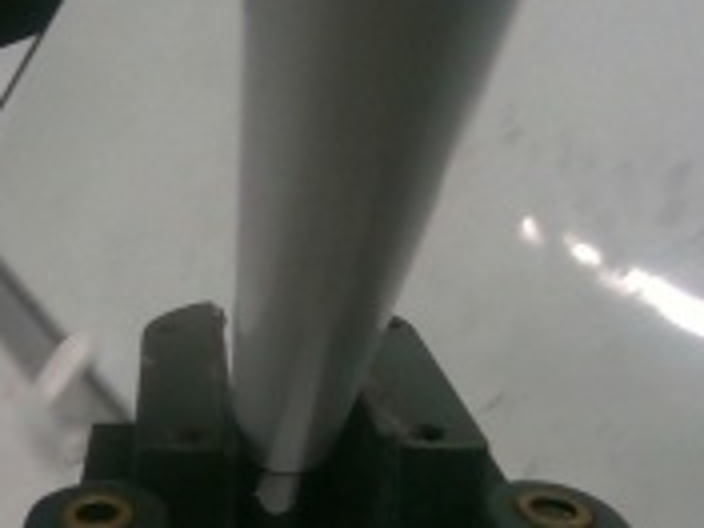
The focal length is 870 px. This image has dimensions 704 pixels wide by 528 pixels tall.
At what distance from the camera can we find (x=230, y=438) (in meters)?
0.08

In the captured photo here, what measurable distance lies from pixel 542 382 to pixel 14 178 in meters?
0.20

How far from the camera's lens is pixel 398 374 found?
9.0 centimetres

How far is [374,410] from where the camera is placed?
0.269 ft

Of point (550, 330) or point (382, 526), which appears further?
point (550, 330)

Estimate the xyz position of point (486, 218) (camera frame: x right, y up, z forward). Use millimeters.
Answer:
(25, 9, 178)

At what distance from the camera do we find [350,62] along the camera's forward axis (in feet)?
0.14

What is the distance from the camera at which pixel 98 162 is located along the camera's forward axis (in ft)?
0.84

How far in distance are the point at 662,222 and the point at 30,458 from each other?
179mm

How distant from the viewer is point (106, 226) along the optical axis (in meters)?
0.24

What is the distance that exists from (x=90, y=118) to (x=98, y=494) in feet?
0.71

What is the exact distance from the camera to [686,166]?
0.16 meters

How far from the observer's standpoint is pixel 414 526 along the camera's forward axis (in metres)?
0.08

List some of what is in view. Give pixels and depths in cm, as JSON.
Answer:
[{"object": "grey pen", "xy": [358, 130], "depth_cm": 4.6}]

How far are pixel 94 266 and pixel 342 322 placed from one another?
194mm

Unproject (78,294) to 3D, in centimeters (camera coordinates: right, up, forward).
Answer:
(-7.9, -0.8, 24.1)

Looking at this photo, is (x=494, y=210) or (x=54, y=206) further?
(x=54, y=206)

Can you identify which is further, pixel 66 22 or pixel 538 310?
pixel 66 22
